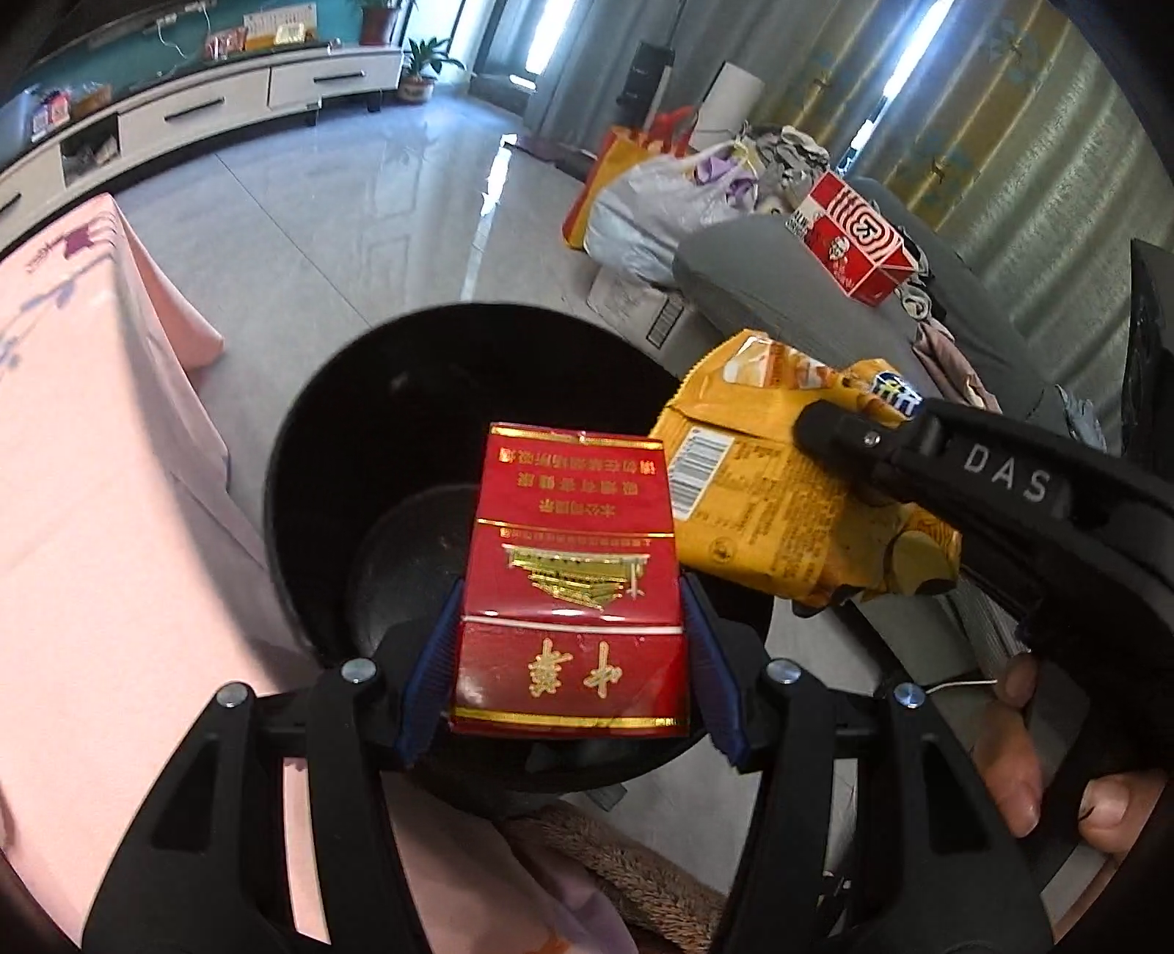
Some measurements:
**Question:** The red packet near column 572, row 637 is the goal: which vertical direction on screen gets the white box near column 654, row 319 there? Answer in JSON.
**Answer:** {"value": "down"}

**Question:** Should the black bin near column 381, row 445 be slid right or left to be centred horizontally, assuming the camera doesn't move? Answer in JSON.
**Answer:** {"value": "right"}

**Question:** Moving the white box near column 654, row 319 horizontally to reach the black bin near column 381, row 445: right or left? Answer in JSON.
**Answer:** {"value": "left"}

